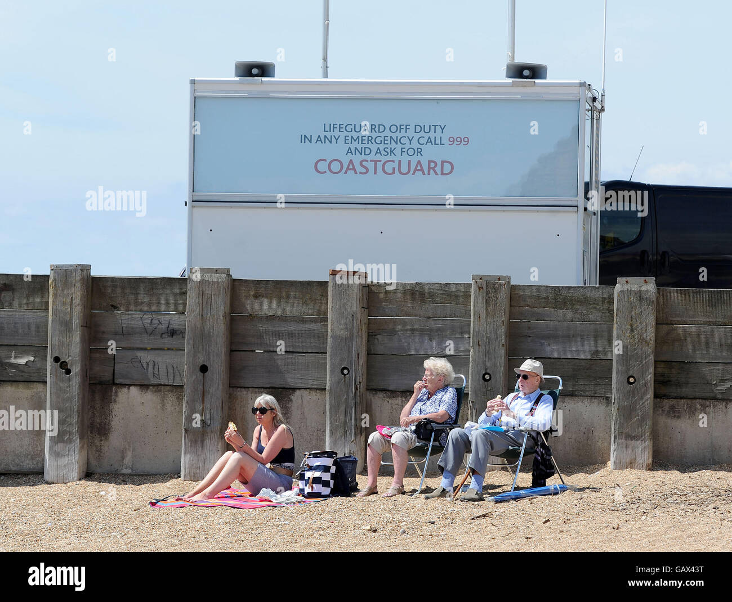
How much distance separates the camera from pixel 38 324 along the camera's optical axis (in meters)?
15.6

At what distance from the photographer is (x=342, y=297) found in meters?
14.9

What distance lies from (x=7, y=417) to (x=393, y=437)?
12.9ft

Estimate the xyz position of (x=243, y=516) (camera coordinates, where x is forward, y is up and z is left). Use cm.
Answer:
(1202, -148, 84)

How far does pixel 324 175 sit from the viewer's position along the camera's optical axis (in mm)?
17719

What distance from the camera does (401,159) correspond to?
57.8 feet

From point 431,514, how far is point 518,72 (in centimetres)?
697

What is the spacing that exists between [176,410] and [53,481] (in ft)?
4.01

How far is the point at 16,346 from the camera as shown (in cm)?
1560

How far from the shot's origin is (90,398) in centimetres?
1551

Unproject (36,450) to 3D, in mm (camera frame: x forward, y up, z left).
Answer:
(15609, -1338, 2940)

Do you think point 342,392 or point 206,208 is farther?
point 206,208

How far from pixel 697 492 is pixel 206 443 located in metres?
4.38

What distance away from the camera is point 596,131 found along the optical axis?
59.2ft

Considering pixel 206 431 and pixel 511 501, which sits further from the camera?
pixel 206 431

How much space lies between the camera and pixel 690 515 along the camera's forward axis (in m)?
11.5

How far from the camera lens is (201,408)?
590 inches

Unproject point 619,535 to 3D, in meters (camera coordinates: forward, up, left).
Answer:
(10.43, -1.40, -1.51)

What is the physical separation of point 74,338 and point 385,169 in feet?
13.0

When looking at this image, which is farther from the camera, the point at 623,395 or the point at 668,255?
the point at 668,255

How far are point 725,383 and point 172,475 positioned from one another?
15.9 ft
